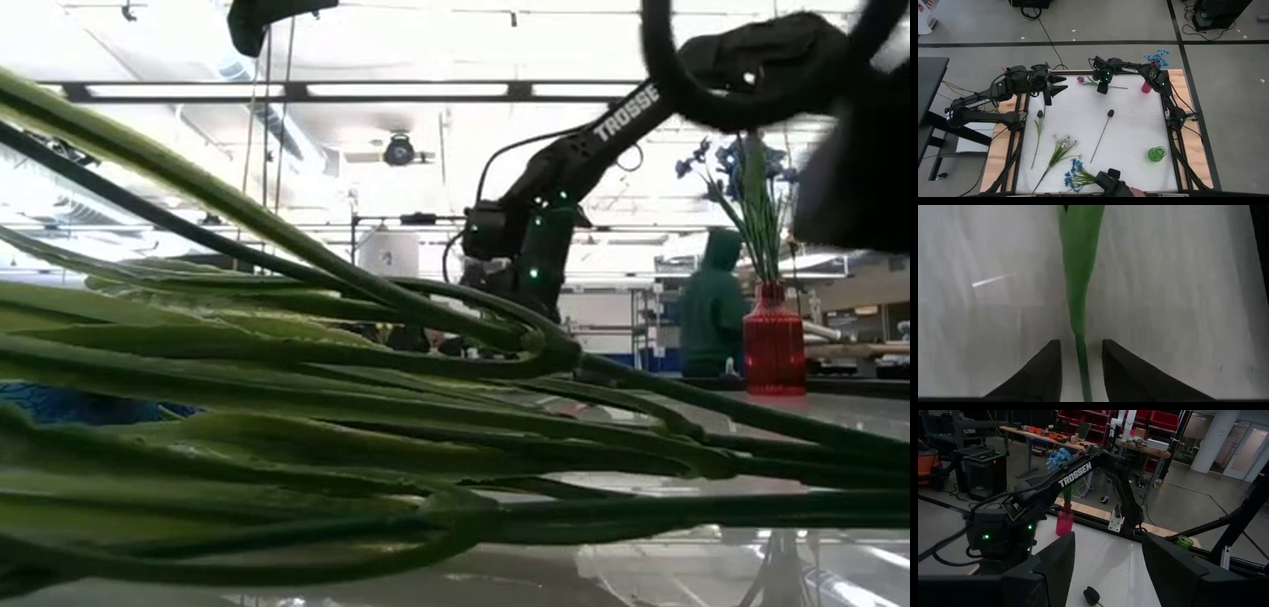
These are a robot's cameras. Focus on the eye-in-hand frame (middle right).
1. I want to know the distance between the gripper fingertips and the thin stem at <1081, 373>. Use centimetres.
1.1 cm.
